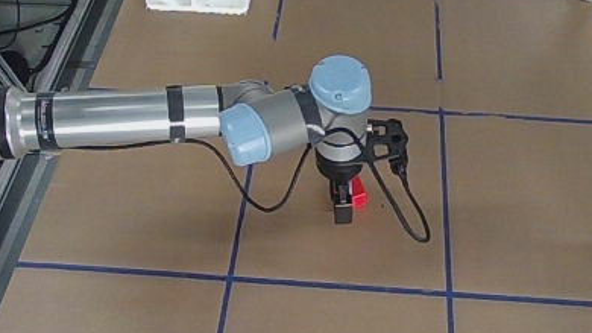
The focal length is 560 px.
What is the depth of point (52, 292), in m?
1.01
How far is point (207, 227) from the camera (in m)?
1.08
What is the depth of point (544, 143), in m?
1.20
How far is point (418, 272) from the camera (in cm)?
103.2
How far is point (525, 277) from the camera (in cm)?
103.0
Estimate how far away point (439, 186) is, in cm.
113.3
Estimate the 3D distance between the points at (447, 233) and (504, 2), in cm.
67.8
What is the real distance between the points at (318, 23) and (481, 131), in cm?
48.4
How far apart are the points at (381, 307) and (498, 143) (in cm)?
43.6
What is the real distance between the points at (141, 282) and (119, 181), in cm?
22.5
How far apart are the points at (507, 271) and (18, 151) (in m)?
0.82
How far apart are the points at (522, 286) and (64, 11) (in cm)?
222.6
